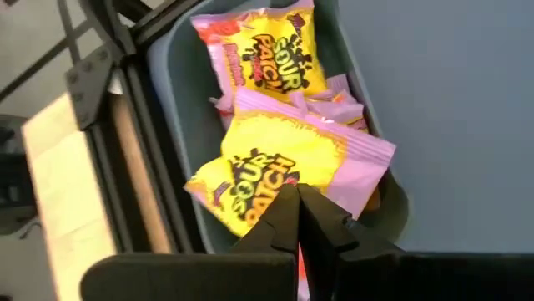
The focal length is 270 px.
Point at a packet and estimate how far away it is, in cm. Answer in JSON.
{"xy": [259, 40], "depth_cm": 14.8}
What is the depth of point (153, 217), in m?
0.227
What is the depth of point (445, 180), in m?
0.157
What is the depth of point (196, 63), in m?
0.170
